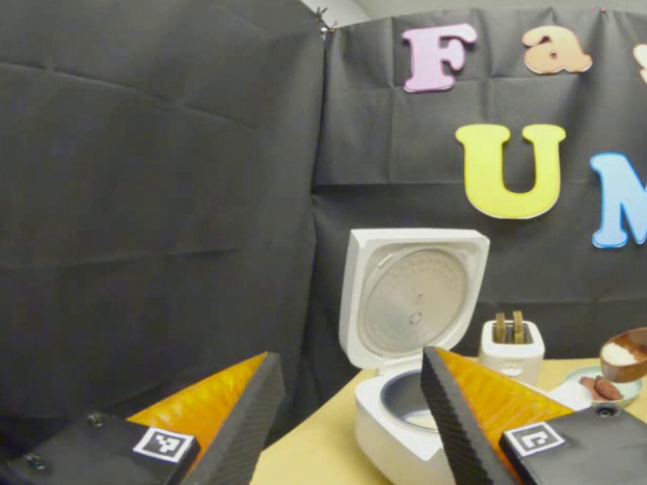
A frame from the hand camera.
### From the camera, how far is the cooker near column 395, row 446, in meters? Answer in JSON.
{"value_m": 0.360}

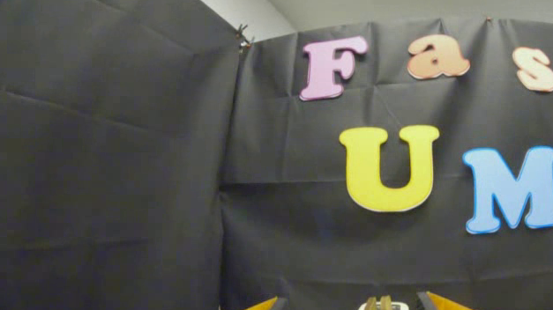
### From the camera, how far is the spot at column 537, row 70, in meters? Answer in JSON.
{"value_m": 0.686}

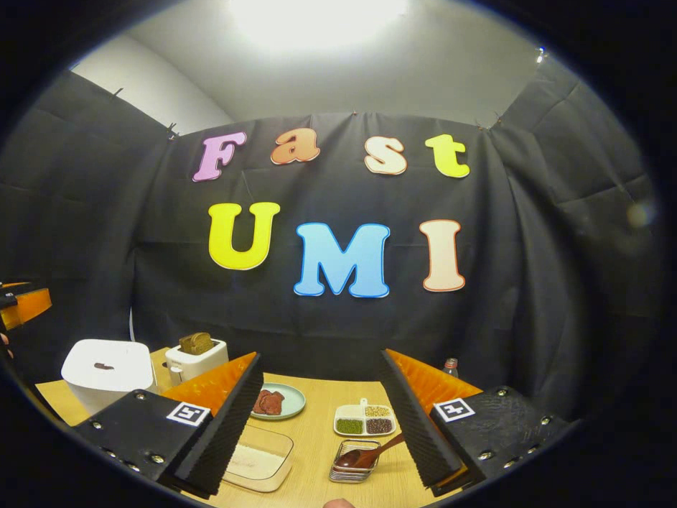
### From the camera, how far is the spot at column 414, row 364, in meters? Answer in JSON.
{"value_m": 0.118}

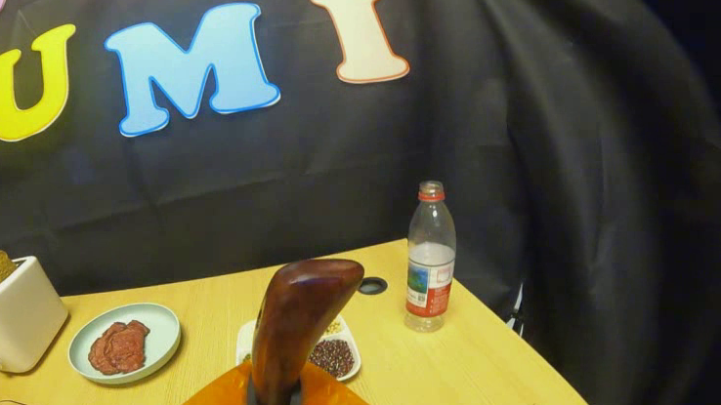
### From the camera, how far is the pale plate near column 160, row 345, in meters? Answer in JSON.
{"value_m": 0.347}

